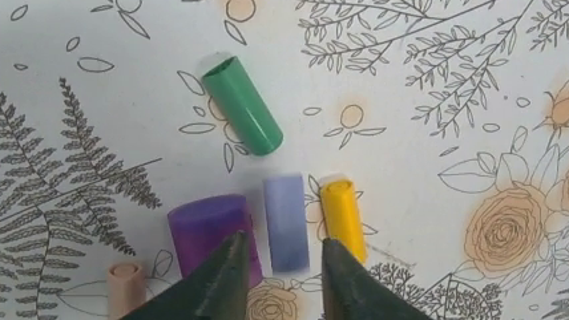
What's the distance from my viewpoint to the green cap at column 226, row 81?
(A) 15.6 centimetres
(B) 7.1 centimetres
(A) 15.6 centimetres
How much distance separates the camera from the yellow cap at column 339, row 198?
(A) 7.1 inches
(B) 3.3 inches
(A) 7.1 inches
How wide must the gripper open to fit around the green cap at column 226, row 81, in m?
0.012 metres
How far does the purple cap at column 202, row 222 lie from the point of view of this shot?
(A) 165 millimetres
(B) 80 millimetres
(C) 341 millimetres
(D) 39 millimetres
(A) 165 millimetres
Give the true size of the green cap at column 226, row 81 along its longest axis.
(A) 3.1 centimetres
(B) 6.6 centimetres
(A) 3.1 centimetres
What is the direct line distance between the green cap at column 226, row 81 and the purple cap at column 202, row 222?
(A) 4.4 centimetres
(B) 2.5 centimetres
(A) 4.4 centimetres
